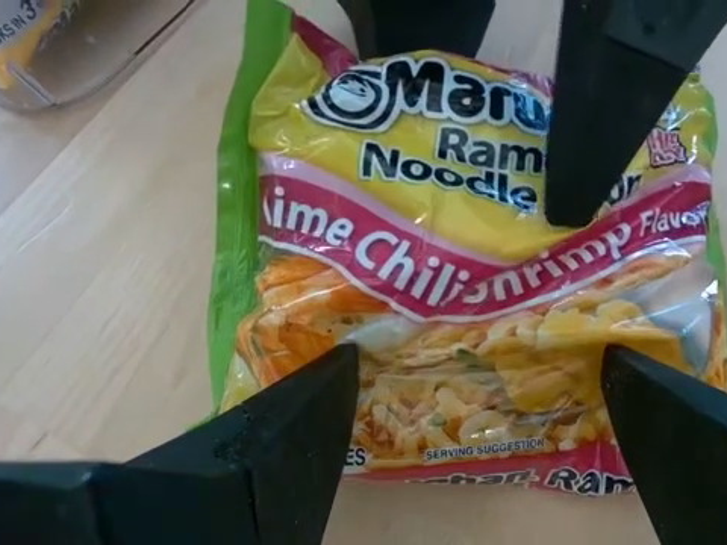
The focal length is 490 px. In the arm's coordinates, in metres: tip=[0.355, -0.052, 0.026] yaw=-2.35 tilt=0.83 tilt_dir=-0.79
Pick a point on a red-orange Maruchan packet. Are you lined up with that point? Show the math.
Red-orange Maruchan packet: at (393, 252)
Where the gripper would land if lowered vertically: (478, 362)
Error right in the picture ≈ -0.018 m
Error up in the picture ≈ 0.021 m
Picture right, in the arm's axes = (cos(yaw), sin(yaw)) = (cos(-2.35), sin(-2.35)) = (-0.703, -0.711)
Picture up, in the arm's axes = (-sin(yaw), cos(yaw)) = (0.711, -0.703)
Move = error right × picture right + error up × picture up = -0.018 × (-0.703, -0.711) + 0.021 × (0.711, -0.703) = (0.028, -0.002) m
New position = tip + move = (0.355, -0.052) + (0.028, -0.002) = (0.383, -0.054) m
Distance to move = √(0.028² + (-0.002)²) = 0.028 m
Lined up (within 0.02 m)? 0.028 ≥ 0.02, so no
